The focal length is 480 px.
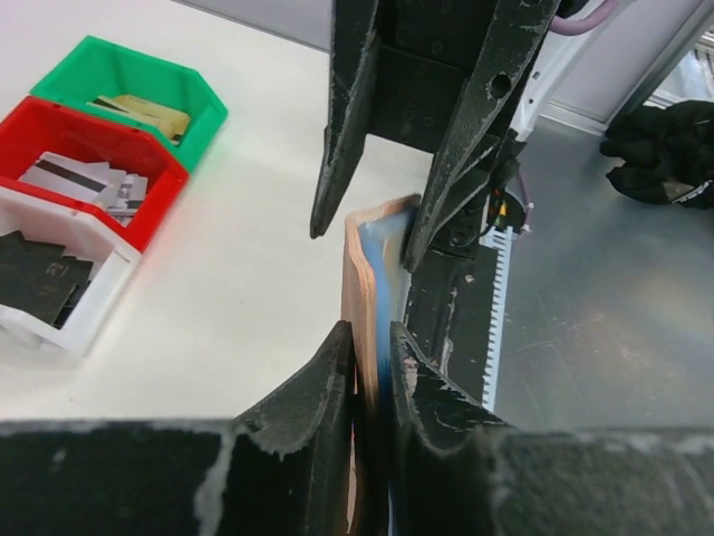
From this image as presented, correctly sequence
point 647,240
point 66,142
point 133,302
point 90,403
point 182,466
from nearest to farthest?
1. point 182,466
2. point 90,403
3. point 133,302
4. point 66,142
5. point 647,240

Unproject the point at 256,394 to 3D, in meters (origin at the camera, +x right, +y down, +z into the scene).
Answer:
(-0.102, 0.129, 0.493)

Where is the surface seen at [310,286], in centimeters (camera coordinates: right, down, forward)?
(-5.4, 2.2, 56.8)

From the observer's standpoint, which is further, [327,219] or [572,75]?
[572,75]

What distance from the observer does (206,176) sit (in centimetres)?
62.1

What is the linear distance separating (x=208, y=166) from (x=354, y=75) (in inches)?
18.97

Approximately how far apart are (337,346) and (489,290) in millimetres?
522

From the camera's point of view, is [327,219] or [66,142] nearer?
[327,219]

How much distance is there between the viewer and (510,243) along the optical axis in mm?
659

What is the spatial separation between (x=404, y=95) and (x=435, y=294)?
0.389 metres

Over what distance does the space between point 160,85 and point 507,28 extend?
57.2 cm

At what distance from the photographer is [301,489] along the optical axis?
5.6 cm

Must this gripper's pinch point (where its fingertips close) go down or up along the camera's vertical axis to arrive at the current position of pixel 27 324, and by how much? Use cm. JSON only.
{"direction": "down", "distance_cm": 2.9}

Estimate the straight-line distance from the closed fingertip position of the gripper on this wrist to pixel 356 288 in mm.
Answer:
26

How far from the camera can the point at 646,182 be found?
72.9 cm

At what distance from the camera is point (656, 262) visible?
27.29 inches

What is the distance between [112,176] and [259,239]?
0.599 feet

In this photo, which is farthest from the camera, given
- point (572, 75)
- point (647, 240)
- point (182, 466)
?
point (572, 75)

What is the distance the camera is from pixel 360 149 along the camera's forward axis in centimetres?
22.0

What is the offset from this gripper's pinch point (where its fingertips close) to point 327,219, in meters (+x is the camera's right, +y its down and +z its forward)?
(-0.016, -0.039, 0.054)

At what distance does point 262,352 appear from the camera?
0.517m

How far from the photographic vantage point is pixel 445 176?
0.188 meters

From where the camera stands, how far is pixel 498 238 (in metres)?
0.659

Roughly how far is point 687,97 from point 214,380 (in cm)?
103.9

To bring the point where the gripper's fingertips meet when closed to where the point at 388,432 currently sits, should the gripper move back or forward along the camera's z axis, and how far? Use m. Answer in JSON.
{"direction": "back", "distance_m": 0.040}

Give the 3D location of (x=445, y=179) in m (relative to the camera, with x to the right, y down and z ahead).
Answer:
(0.035, -0.035, 0.188)

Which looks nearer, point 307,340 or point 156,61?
point 307,340
